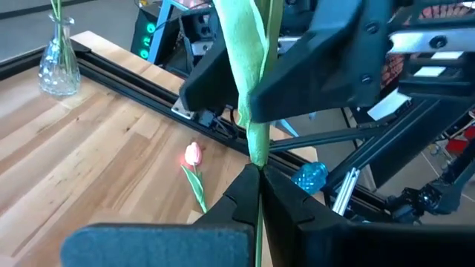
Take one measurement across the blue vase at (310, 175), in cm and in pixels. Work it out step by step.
Physical size ≈ 5.5 cm
Edge pixels: (302, 166), (322, 187)
Size in the image = sqrt((322 - 302)^2 + (187 - 166)^2) = 29 px
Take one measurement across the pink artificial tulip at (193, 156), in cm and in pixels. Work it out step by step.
Physical size ≈ 4.8 cm
Edge pixels: (193, 142), (193, 165)
Size in the image = 165 - 142 = 23 px
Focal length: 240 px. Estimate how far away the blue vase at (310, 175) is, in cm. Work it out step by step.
Depth = focal length * physical size / size in the image = 240 * 5.5 / 29 = 45.5 cm
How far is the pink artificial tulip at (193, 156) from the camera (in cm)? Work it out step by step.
Depth = focal length * physical size / size in the image = 240 * 4.8 / 23 = 50.1 cm
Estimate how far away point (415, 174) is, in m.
3.133
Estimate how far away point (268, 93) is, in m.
0.090
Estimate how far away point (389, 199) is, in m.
0.714
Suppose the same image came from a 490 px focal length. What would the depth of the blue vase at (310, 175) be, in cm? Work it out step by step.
Depth = focal length * physical size / size in the image = 490 * 5.5 / 29 = 92.9 cm
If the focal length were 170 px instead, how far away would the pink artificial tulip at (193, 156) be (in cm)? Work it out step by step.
Depth = focal length * physical size / size in the image = 170 * 4.8 / 23 = 35.5 cm
